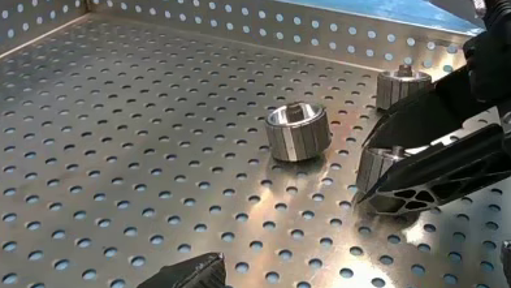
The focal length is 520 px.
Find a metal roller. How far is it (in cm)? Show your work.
Position in the image: (295, 125)
Endpoints: (268, 137), (328, 125)
Size in the image = sqrt((328 - 268)^2 + (137 - 125)^2) = 61 px
True size ≈ 3.5 cm
Depth = focal length * true size / size in the image = 520 * 3.5 / 61 = 29.8 cm
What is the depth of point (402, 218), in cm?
26.3
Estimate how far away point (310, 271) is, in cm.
23.4
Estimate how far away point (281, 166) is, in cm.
29.5
